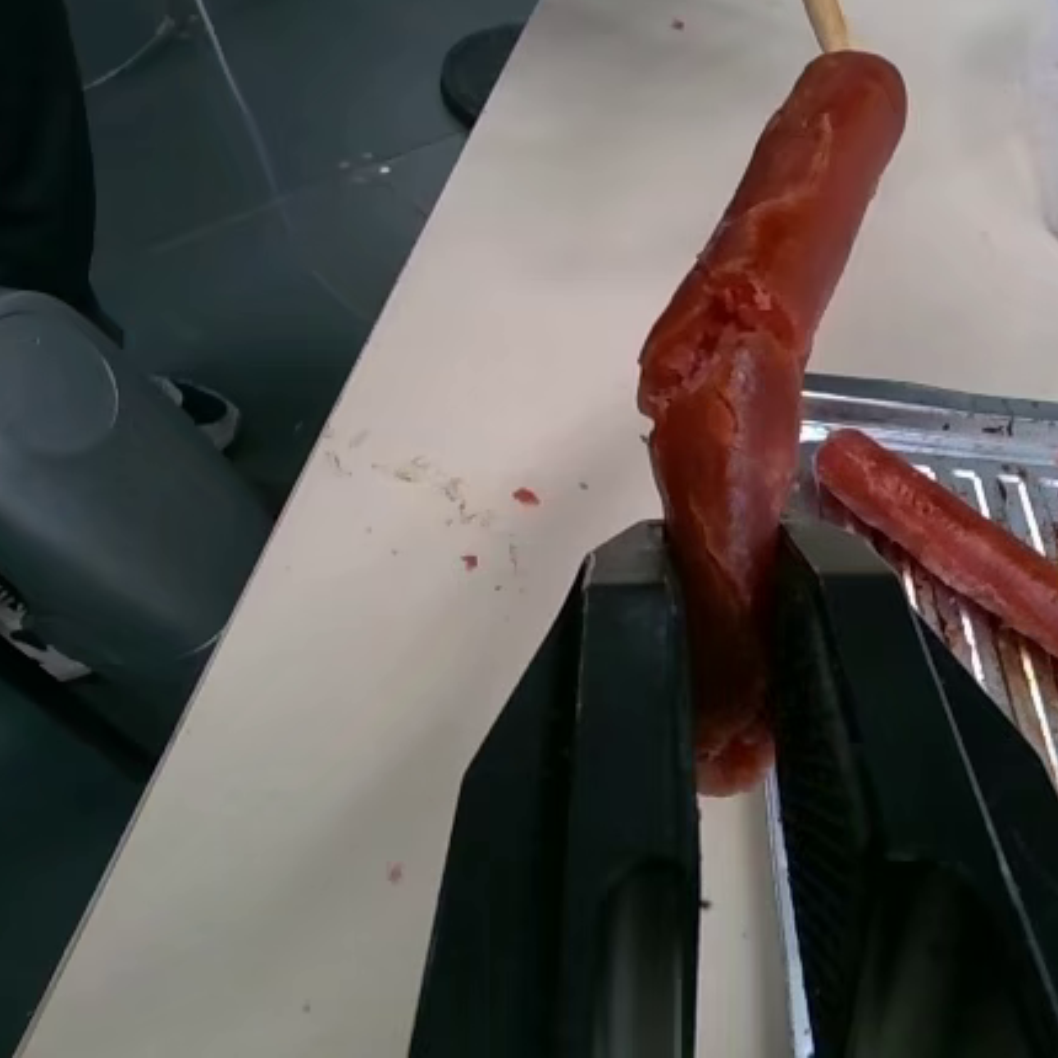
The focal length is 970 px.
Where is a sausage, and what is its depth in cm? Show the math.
Position in the image: (973, 554)
Edges: (979, 606), (1022, 543)
Apparent size = √((1022 - 979)² + (606 - 543)²) = 76 px
Real size ≈ 1.7 cm
Depth = focal length · real size / apparent size = 970 · 1.7 / 76 = 21.7 cm
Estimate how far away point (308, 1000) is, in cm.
14.9
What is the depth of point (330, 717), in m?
0.179
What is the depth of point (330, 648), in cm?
18.8
